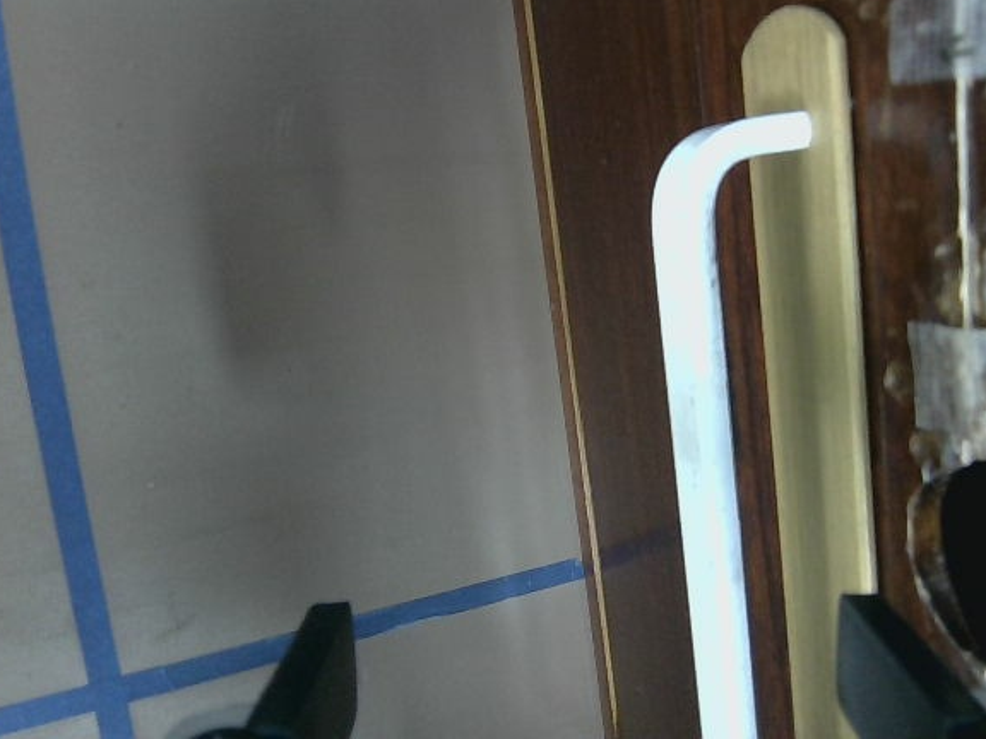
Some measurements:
In the wrist camera image, the vertical offset of the whitish handle seen at x=700, y=430 from the gripper's pointing line is 0.037 m up.
The left/right gap between the gripper fingers and the whitish handle seen at x=700, y=430 measures 0.022 m to the right.
